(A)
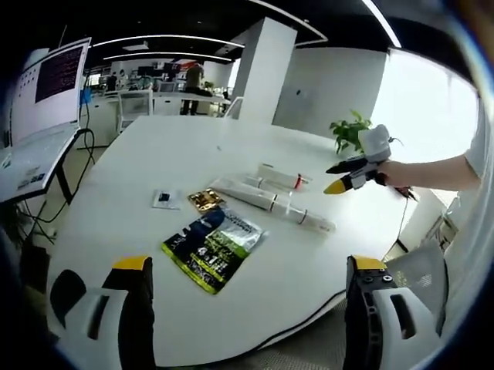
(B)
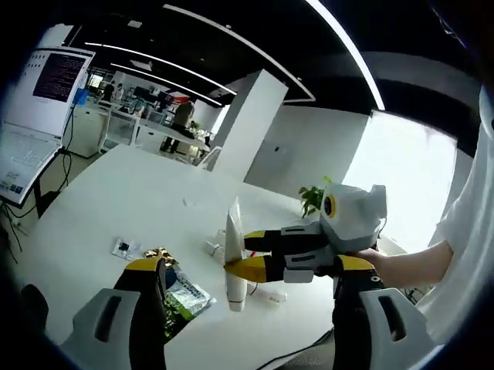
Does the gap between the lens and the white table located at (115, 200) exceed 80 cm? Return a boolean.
false
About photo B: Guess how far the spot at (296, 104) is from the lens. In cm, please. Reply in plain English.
I'd estimate 365.2 cm.
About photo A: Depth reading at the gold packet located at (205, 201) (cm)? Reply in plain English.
That's 33.9 cm.
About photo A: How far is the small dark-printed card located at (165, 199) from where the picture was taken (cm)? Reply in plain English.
Looks like 31.3 cm.
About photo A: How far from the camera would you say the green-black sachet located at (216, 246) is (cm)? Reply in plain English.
I'd say 24.9 cm.
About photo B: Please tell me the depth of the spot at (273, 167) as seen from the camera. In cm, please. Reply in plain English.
Looks like 365.2 cm.
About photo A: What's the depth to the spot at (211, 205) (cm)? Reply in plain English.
It's 33.2 cm away.
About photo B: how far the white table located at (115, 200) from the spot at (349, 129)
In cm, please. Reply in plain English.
They're about 322.4 cm apart.
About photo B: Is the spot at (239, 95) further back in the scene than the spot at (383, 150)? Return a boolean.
true
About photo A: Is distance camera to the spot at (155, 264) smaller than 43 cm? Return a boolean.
true
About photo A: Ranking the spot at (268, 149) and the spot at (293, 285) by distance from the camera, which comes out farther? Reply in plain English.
The more distant is the spot at (268, 149).
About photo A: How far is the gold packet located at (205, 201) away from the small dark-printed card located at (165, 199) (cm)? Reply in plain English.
Somewhere around 8.9 cm.
